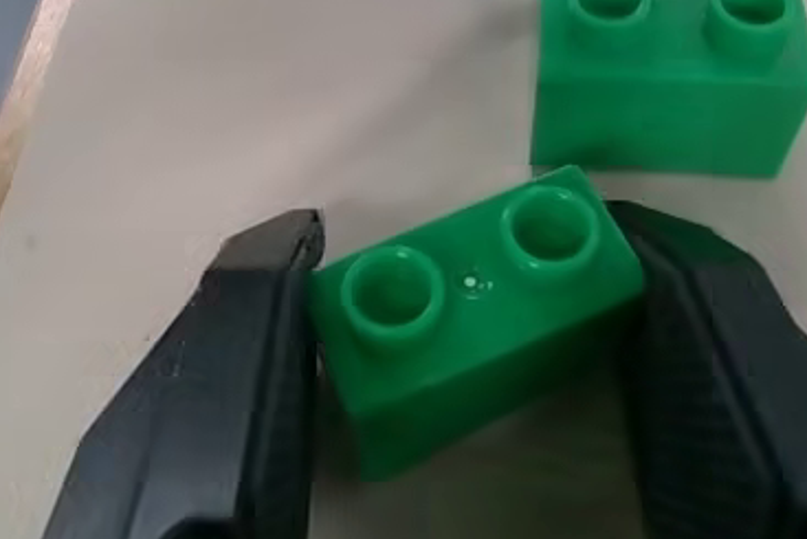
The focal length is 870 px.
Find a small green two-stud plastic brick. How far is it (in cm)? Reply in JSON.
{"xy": [473, 309], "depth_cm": 8.0}
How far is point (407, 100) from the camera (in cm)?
12.3
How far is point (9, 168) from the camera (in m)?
0.118
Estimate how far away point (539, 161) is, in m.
0.113
